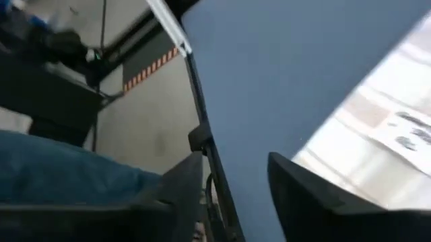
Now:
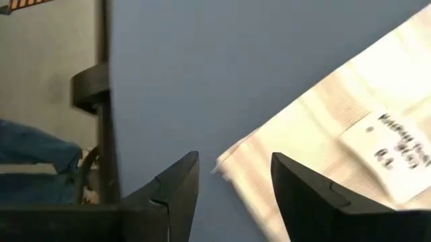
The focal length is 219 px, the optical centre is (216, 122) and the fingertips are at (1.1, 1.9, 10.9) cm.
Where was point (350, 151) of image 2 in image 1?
[382, 144]
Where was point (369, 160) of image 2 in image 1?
[394, 148]
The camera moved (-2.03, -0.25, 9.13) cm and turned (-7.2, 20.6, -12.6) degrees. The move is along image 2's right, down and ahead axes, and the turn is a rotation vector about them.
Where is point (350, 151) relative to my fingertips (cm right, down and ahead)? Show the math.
Match in image 1: (382, 144)
Lens distortion: small
Without the rotation = (382, 144) rotated by (7.2, -20.6, 12.6) degrees = (276, 137)
Shift in x = 276 - 350 = -74 px
Pixels from centre = 276 - 216 = 60 px
Depth = (focal length * move right - pixels from centre * move ahead) / shift = (219 * (-2.03) - 60 * 9.13) / (-74) = (-444.57 - 547.8) / (-74) = -992.37 / (-74) = 13.4 cm
Right of the camera = (x - centre x) * depth / focal length = (350 - 216) * 13.4 / 219 = 8.2 cm
Down from the camera = (y - centre y) * depth / focal length = (151 - 122) * 13.4 / 219 = 1.8 cm
From the fingertips = (right, down, depth) - fingertips = (8.2, 1.8, 13.4) - (1.1, 1.9, 10.9) = (7.1, -0.1, 2.5) cm
Between the fingers? no
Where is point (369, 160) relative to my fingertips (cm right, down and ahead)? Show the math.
Match in image 1: (394, 148)
Lens distortion: small
Without the rotation = (394, 148) rotated by (7.2, -20.6, 12.6) degrees = (283, 141)
Shift in x = 283 - 369 = -86 px
Pixels from centre = 283 - 216 = 67 px
Depth = (focal length * move right - pixels from centre * move ahead) / shift = (219 * (-2.03) - 67 * 9.13) / (-86) = (-444.57 - 611.71) / (-86) = -1056.28 / (-86) = 12.3 cm
Right of the camera = (x - centre x) * depth / focal length = (369 - 216) * 12.3 / 219 = 8.6 cm
Down from the camera = (y - centre y) * depth / focal length = (160 - 122) * 12.3 / 219 = 2.1 cm
From the fingertips = (right, down, depth) - fingertips = (8.6, 2.1, 12.3) - (1.1, 1.9, 10.9) = (7.5, 0.2, 1.4) cm
Between the fingers? no
